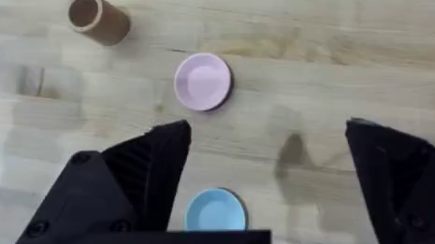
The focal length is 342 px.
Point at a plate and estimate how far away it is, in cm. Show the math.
Position in the image: (203, 81)
Endpoints: (174, 82), (232, 82)
Apparent size = 232 - 174 = 58 px
True size: about 8.2 cm
Depth = focal length * true size / apparent size = 342 * 8.2 / 58 = 48.4 cm
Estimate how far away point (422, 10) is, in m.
0.43
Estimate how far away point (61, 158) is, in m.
0.49
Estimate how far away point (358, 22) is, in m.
0.44
